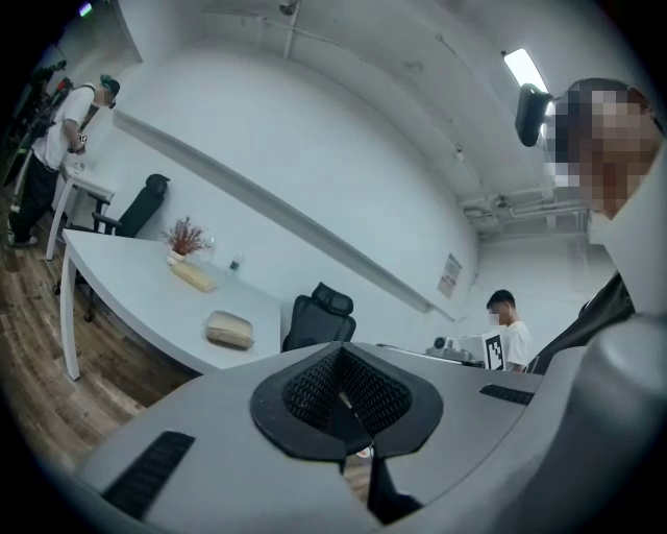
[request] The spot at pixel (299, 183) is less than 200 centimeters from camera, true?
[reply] yes
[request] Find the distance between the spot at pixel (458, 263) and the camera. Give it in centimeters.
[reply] Close to 196.6 centimeters.
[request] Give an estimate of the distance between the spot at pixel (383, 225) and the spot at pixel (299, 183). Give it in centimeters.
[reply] Close to 85.5 centimeters.
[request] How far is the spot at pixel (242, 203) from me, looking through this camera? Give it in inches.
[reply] Looks like 46.0 inches.
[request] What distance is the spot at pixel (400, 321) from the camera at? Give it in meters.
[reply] Roughly 1.816 meters from the viewpoint.
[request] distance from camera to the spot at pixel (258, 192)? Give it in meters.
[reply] Its depth is about 1.201 meters.
